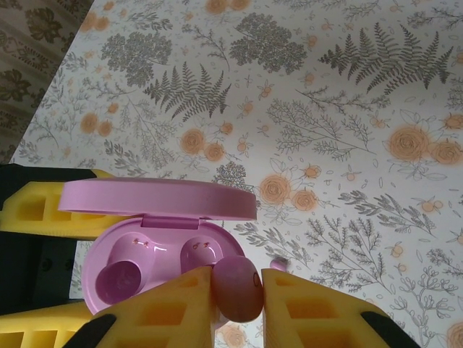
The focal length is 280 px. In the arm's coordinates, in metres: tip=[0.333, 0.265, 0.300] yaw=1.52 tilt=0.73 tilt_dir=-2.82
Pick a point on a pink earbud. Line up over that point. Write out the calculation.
Pink earbud: pixel (236, 286)
Spot straight below the gripper: (237, 281)
Offset right in the picture ≈ 0.004 m
Offset up in the picture ≈ 0.001 m
Picture right, in the arm's axes = (cos(yaw), sin(yaw)) = (cos(1.52), sin(1.52)) = (0.051, 0.999)
Picture up, in the arm's axes = (-sin(yaw), cos(yaw)) = (-0.999, 0.051)
Move = offset right × picture right + offset up × picture up = 0.004 × (0.051, 0.999) + 0.001 × (-0.999, 0.051) = (-0.001, 0.004) m
Goal = tip + move = (0.333, 0.265) + (-0.001, 0.004) = (0.332, 0.269) m
Length of the move = √((-0.001)² + 0.004²) = 0.004 m
Lined up before moving (within 0.02 m)? 0.004 < 0.02, so yes
